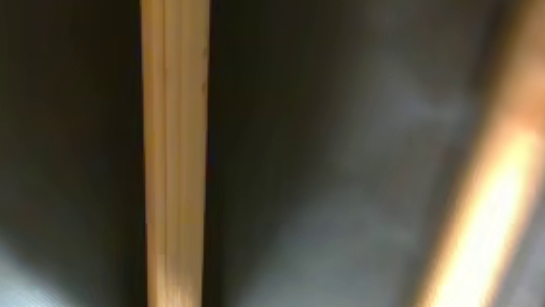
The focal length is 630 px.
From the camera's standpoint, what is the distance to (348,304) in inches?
3.73

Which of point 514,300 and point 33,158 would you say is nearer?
point 33,158

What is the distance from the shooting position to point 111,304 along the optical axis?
88mm

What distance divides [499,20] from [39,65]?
53 mm

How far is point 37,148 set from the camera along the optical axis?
0.247 ft

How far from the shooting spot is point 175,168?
7.7cm

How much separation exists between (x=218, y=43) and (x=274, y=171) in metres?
0.02

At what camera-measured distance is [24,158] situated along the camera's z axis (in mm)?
75

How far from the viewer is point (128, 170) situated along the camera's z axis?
3.09 inches

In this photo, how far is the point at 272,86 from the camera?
7.7cm

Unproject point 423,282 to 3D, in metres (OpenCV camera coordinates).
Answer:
(0.021, 0.019, 0.095)

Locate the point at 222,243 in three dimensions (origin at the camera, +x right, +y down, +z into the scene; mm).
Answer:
(-7, 12, 86)

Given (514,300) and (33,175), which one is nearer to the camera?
(33,175)

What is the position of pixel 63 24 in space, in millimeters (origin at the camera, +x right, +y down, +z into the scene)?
(-24, -15, 69)

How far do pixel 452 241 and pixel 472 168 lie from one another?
0.01m

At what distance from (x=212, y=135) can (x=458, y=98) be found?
0.03 meters

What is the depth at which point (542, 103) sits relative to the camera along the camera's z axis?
84 millimetres

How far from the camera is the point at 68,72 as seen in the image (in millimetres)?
72
